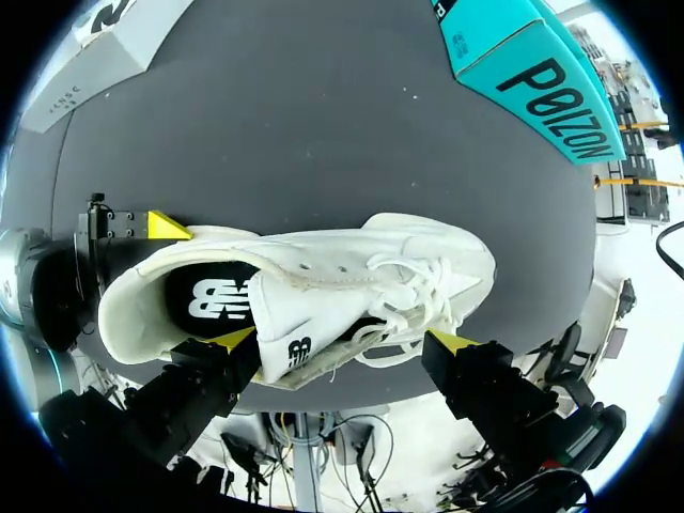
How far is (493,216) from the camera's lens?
22.5 cm

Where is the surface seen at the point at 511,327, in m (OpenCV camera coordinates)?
(0.256, 0.116, 0.261)

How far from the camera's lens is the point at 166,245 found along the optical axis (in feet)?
0.529

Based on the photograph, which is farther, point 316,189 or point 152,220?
point 316,189

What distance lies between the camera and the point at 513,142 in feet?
0.733

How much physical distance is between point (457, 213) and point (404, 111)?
0.118 m

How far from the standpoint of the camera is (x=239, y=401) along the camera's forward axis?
194 mm

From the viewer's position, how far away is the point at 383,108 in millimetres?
185

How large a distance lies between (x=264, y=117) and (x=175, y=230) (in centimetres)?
12.1

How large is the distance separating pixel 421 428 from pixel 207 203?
75.52 inches

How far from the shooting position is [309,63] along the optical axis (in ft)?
0.540

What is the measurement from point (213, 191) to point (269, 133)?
0.070 meters

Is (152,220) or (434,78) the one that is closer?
(152,220)

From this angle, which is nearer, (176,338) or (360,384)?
(176,338)

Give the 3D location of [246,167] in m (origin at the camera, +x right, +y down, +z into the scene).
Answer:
(-0.082, -0.071, 0.169)

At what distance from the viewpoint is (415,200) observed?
202mm

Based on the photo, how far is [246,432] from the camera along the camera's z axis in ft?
2.141
